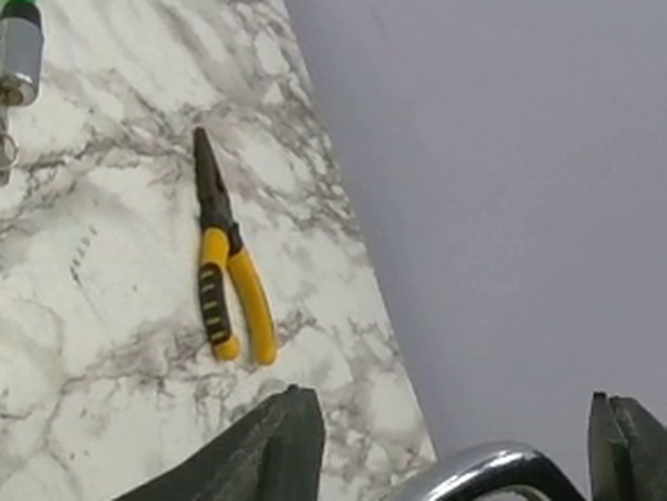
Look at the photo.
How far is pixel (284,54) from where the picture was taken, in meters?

0.817 meters

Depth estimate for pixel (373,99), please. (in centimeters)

85.1 centimeters

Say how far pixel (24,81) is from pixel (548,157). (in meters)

0.471 meters

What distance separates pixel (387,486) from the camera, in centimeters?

68.9 centimeters

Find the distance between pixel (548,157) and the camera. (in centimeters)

78.5 centimeters

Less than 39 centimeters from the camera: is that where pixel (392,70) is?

no

